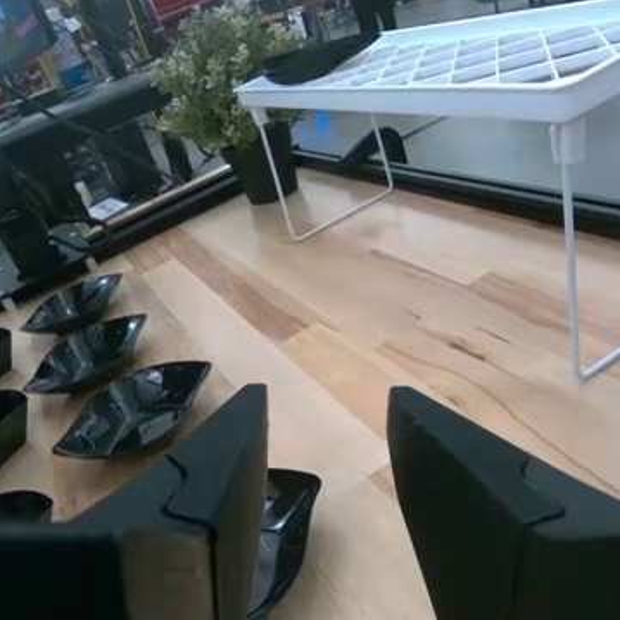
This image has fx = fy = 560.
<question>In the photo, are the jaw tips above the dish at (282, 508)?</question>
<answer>yes</answer>
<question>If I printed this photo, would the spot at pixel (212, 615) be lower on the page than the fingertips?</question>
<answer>yes</answer>
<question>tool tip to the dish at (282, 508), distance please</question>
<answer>~16.4 cm</answer>
